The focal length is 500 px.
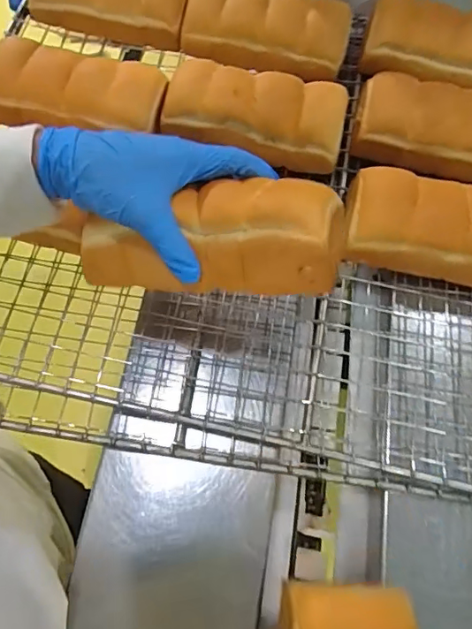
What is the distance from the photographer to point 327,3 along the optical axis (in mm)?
522

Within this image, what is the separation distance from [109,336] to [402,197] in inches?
12.08

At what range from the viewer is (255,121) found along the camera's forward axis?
49.4 cm

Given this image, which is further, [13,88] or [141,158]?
[13,88]

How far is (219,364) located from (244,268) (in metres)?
0.159

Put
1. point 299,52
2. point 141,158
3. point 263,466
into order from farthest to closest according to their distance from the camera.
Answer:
point 299,52 > point 263,466 > point 141,158

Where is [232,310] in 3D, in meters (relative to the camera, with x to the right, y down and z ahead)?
(-0.004, -0.007, 0.496)

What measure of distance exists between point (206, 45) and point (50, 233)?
306mm

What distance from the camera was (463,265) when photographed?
18.74 inches

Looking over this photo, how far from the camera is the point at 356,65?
0.576 metres

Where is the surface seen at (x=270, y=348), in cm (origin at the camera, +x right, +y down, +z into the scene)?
(3.2, 3.0, 49.0)

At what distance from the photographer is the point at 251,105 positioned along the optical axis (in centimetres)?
48.7

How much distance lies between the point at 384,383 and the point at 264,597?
0.208 meters

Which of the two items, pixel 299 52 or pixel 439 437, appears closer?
pixel 439 437

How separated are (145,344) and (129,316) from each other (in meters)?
0.031

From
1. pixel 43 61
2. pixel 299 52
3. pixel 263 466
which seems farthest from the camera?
pixel 299 52

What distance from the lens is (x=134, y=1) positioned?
532 mm

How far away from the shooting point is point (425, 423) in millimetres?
474

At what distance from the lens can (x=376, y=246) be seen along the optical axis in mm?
471

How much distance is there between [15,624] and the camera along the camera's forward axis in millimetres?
334

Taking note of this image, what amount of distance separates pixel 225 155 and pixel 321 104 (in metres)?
0.187

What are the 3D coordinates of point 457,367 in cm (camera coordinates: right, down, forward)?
(20.7, 4.6, 49.1)

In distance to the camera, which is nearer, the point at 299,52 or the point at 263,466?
the point at 263,466
